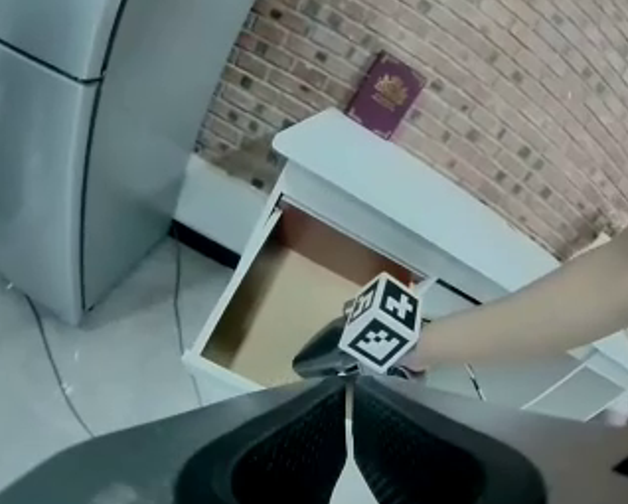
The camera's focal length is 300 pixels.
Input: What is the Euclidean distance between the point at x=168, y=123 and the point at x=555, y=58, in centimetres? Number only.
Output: 116
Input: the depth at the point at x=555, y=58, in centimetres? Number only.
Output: 65
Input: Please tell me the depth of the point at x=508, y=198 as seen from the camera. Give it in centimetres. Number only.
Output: 92
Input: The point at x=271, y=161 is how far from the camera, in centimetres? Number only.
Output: 100
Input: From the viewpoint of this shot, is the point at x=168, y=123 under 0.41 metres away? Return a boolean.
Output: false
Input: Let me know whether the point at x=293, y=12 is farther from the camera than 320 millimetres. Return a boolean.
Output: true
